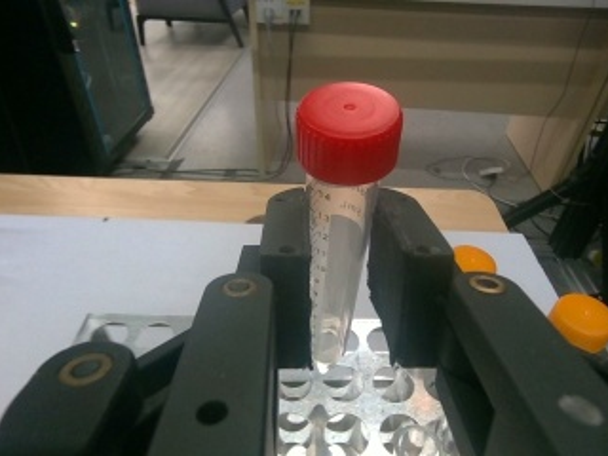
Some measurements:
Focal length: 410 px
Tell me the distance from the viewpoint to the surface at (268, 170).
The surface at (268, 170) lies at roughly 1.72 m from the camera.
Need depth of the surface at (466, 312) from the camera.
The camera is separated from the surface at (466, 312) by 0.07 m.
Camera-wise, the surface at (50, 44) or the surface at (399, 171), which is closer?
Between the surface at (50, 44) and the surface at (399, 171), the one closer to the camera is the surface at (50, 44).
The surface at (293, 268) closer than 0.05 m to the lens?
No.
